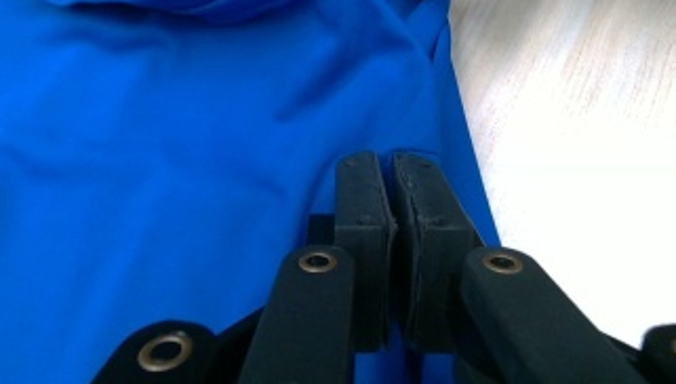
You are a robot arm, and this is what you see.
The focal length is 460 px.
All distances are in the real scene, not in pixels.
How much distance lies between pixel column 634, row 332 and pixel column 594, row 271, point to point?
About 1.8 cm.
Any idea how far pixel column 180, row 195 is from pixel column 222, row 188?
About 1.3 cm.
What's the spatial distance between pixel column 15, row 363 and pixel column 359, row 167?
About 11.1 cm.
Does pixel column 180, row 195 fall at a range of less than 9.5 cm from the camera? Write 1 for yes and 0 for no.
0
